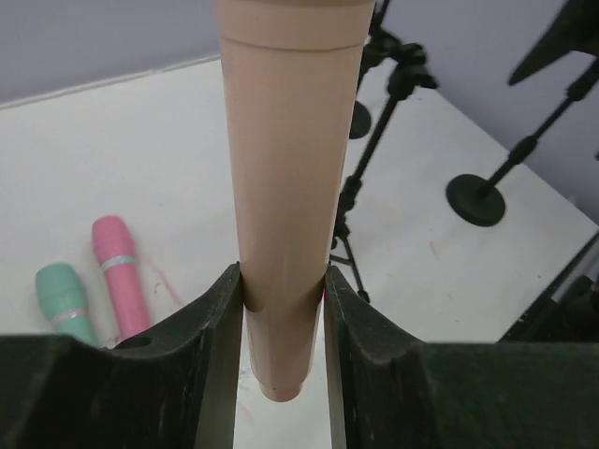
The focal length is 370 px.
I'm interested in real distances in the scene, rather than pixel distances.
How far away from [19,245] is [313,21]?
0.51 m

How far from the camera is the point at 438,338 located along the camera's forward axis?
1.617 feet

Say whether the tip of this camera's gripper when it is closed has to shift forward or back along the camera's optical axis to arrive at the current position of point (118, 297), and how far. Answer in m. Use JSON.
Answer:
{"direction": "forward", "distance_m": 0.259}

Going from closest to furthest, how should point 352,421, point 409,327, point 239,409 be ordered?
point 352,421, point 239,409, point 409,327

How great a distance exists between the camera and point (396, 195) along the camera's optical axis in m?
0.62

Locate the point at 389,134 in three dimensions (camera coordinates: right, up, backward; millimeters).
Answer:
(170, 184, -709)

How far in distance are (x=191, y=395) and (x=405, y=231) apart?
1.788 feet

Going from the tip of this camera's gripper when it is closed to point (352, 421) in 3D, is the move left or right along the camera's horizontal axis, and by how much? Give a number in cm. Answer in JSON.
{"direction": "right", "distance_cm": 1.7}

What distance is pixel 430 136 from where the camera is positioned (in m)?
0.73

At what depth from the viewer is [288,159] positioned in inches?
3.66

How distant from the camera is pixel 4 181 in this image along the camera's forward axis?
485 mm

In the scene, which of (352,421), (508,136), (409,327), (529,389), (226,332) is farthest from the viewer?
(508,136)

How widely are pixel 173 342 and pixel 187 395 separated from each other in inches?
0.41

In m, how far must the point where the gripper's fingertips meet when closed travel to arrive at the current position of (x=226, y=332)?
0.05

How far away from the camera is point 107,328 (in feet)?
1.35

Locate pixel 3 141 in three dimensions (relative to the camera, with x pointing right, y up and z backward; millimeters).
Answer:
(-428, 125, -519)

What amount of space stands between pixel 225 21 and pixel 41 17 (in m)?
0.62

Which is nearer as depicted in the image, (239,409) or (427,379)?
(427,379)

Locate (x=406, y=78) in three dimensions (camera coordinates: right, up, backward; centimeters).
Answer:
(7.8, 11.3, -27.2)

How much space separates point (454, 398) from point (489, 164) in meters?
0.79

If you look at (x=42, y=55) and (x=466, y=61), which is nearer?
(x=42, y=55)

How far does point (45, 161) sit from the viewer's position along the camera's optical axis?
51.5 centimetres

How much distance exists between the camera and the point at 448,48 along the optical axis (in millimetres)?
805

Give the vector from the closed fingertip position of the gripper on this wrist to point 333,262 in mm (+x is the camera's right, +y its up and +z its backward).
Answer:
(51, -29, -374)

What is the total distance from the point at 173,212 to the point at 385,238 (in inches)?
12.42

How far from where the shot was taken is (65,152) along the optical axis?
0.53m

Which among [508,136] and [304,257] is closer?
[304,257]
